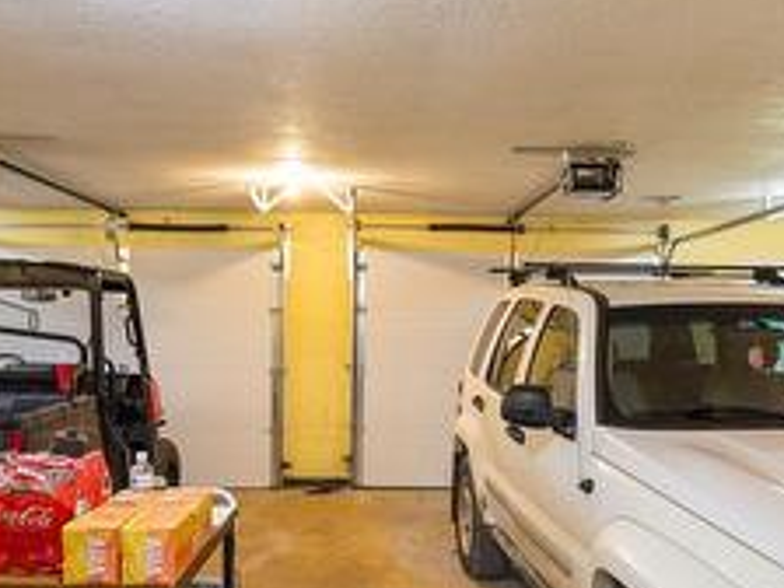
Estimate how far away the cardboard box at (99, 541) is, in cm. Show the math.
Edges: (115, 497), (115, 585)
Actual span: about 20.3 cm
Span in pixels = 585 - 497 = 88 px
Focal length: about 810 px
Distance from the camera = focal length * actual span / span in pixels = 810 * 20.3 / 88 = 186.9 cm
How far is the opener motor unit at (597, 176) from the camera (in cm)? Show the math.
Edges: (563, 178), (622, 178)
Actual span: about 35.9 cm
Span in pixels = 622 - 563 = 59 px
Distance from the camera = focal length * actual span / span in pixels = 810 * 35.9 / 59 = 492.9 cm
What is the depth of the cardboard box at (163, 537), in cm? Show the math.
Edges: (168, 489), (168, 585)
Actual span: about 22.4 cm
Span in pixels = 585 - 489 = 96 px
Distance from the camera = focal length * actual span / span in pixels = 810 * 22.4 / 96 = 189.0 cm
